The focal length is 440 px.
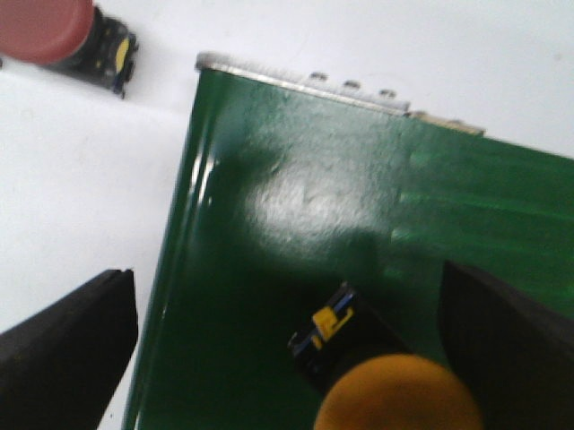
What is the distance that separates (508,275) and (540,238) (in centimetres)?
1.9

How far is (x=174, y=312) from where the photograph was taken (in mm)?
163

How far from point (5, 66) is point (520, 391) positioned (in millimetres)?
247

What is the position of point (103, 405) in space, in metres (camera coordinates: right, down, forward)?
(-0.039, 0.045, 0.096)

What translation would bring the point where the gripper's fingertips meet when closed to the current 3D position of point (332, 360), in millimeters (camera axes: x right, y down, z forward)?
(13, 13, 8)

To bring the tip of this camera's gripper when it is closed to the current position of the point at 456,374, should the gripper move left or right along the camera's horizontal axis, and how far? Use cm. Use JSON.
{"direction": "right", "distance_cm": 4.1}

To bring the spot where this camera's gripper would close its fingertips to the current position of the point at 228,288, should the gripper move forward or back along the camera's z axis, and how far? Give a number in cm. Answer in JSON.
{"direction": "forward", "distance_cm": 4.9}

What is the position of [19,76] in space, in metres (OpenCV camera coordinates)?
(-0.131, -0.059, 0.219)

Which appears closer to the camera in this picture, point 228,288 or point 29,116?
point 228,288

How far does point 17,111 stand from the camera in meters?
0.22

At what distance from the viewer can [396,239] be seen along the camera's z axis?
6.73 inches

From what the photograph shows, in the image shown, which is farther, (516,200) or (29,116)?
(29,116)

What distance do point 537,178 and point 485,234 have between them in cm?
3.0

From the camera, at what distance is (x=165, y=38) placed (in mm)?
226

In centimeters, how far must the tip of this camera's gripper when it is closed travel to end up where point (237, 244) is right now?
5.4

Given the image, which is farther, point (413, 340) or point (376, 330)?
point (413, 340)

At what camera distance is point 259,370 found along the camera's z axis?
167mm

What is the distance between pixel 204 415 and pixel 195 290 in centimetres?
4.6

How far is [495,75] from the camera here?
24.6 centimetres

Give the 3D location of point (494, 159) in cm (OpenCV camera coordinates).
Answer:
(8.0, -1.4, 17.3)

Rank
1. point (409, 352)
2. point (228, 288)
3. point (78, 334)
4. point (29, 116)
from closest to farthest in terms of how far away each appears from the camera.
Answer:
point (78, 334) < point (409, 352) < point (228, 288) < point (29, 116)

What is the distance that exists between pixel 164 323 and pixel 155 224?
0.252 feet

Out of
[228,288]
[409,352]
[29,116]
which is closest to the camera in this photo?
[409,352]

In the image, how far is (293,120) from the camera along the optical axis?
0.538 ft

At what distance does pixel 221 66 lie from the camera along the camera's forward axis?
6.28 inches

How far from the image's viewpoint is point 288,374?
0.17 metres

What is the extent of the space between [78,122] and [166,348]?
0.12 metres
